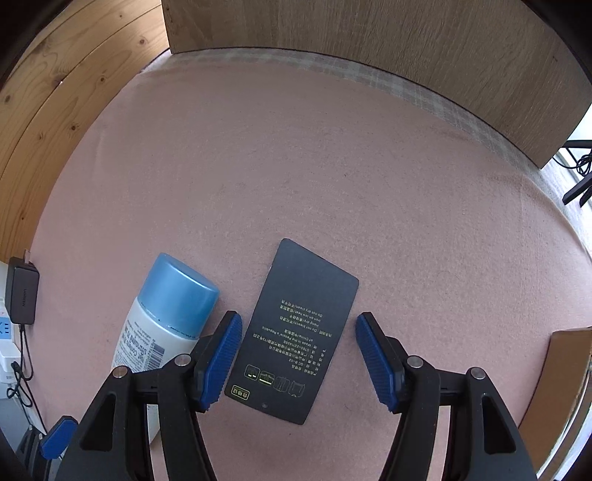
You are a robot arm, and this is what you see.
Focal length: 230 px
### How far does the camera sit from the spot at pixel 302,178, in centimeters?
13.7

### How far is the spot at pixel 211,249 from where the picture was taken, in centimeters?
12.8

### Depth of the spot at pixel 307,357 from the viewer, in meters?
0.113

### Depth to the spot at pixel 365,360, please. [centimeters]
9.6

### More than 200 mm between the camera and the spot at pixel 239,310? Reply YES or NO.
NO

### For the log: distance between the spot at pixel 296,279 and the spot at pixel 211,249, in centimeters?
5.3

